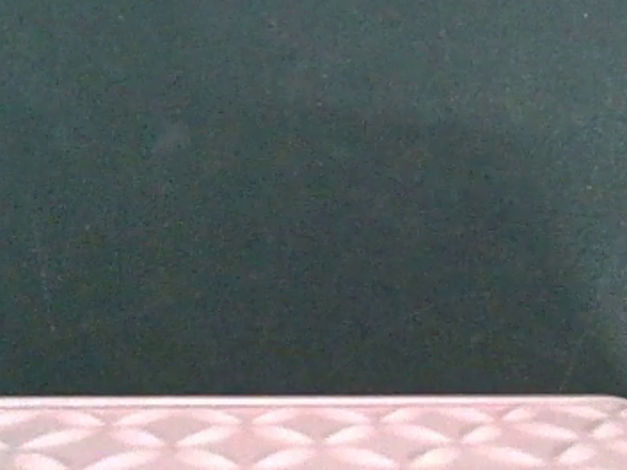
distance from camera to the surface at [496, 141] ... 10.3cm
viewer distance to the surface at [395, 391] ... 10.3cm
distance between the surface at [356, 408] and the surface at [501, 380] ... 2.4cm
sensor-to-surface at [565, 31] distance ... 10.3cm
